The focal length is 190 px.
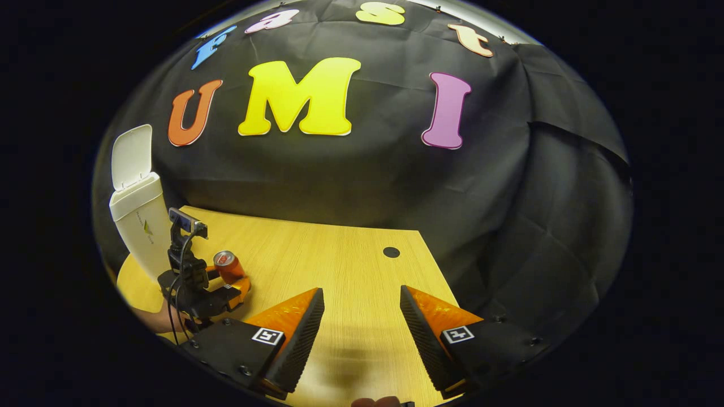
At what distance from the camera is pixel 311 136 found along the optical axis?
46.2 centimetres

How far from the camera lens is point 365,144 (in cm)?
48.8

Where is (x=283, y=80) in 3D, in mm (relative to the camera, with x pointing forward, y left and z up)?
(361, 234, 430)

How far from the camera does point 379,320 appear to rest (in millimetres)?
328

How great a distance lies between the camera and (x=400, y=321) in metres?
0.330

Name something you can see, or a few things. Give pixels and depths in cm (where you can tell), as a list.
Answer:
- bin [138,224]
- can [228,265]: 27.6 cm

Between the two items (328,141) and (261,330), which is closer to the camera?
(261,330)

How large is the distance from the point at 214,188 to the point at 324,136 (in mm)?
476

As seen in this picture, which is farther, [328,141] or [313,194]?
[313,194]

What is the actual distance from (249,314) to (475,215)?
0.846 m

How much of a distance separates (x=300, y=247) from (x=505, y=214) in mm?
826

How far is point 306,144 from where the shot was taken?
47.2 cm

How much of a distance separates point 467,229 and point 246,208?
898 mm

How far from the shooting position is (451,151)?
0.511m

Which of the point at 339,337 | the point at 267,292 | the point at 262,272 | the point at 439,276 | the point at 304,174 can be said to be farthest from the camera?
the point at 304,174

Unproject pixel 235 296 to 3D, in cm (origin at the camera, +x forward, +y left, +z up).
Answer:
(22.0, 22.3, -17.2)

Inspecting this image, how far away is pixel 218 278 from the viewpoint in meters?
0.325

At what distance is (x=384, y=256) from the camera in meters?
0.545
